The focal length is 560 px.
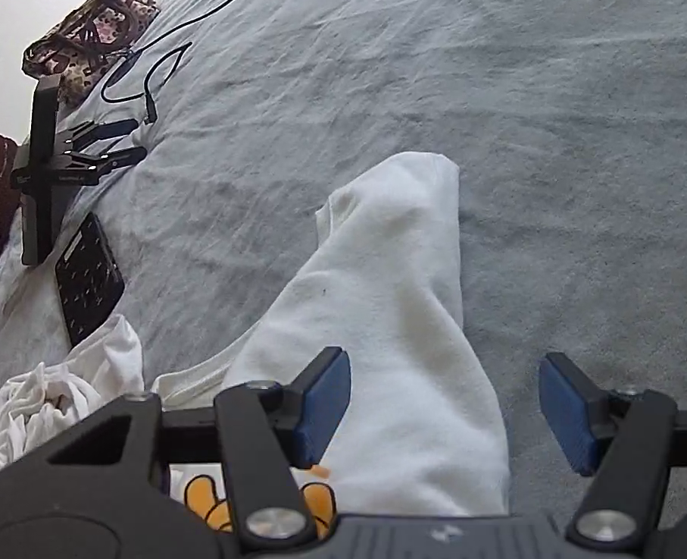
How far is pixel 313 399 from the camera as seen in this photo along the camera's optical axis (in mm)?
106

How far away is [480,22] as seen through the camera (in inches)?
12.63

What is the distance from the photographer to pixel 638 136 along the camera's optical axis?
0.697ft

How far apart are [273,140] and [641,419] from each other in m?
0.348

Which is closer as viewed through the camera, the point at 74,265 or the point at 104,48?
the point at 74,265

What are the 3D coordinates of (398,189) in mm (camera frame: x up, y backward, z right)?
(36, -225, 22)

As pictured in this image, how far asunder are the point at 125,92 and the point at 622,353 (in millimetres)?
737

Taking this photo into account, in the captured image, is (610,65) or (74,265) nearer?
(610,65)

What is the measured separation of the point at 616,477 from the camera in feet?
0.208

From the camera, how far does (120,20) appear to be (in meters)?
0.905

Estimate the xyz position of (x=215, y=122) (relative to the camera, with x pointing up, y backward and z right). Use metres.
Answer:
(0.133, -0.469, -0.114)

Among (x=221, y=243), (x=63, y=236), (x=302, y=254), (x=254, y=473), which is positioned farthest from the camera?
(x=63, y=236)

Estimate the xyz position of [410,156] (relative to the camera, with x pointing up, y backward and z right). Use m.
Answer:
(0.058, -0.260, 0.031)

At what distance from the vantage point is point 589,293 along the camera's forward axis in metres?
0.193

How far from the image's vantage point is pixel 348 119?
13.68 inches

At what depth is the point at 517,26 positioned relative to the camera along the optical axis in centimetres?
29.8

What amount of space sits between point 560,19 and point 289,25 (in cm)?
29.3

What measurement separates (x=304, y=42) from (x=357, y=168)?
201 mm

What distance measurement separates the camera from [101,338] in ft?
1.244

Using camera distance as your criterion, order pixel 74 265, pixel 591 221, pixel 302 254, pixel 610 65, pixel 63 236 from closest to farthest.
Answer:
pixel 591 221 → pixel 610 65 → pixel 302 254 → pixel 74 265 → pixel 63 236

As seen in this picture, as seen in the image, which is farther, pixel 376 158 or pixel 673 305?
pixel 376 158

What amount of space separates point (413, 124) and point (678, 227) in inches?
6.51

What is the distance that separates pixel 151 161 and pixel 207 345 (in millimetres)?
265
